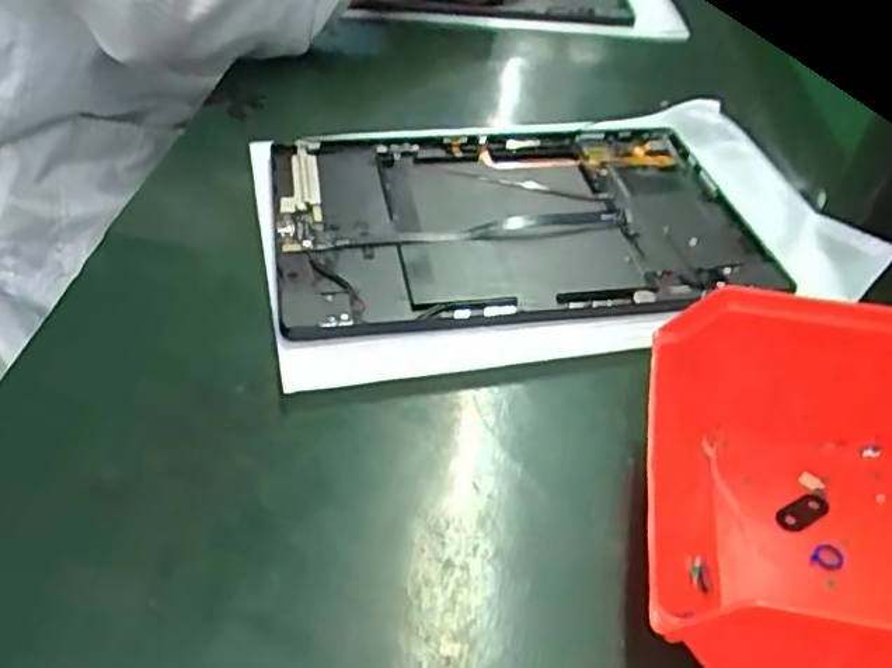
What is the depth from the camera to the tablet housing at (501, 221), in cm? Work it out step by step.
Opposite edges: (277, 303), (784, 273)
Actual span across the view ≈ 25.9 cm
Apparent span = √((784 − 277)² + (303 − 273)²) = 508 px
Focal length ≈ 780 px
Distance from the camera = focal length × actual span ÷ apparent span = 780 × 25.9 ÷ 508 = 39.8 cm
